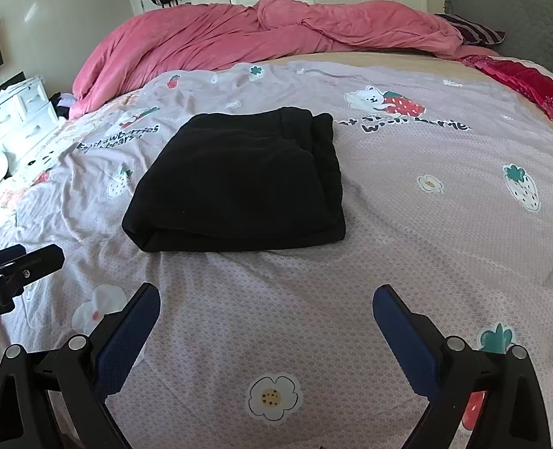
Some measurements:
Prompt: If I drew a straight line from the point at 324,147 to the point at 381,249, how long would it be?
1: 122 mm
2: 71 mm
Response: 1

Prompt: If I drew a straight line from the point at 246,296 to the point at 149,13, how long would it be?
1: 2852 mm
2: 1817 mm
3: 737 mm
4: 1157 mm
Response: 4

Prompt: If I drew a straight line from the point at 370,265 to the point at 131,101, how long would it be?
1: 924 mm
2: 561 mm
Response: 1

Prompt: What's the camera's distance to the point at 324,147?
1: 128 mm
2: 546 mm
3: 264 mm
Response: 3

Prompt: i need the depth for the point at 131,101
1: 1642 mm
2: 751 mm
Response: 2

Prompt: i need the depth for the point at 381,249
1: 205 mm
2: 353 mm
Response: 1

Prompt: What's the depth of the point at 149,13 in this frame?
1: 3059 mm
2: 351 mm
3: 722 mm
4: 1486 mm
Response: 3

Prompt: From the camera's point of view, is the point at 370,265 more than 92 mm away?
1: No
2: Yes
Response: 2

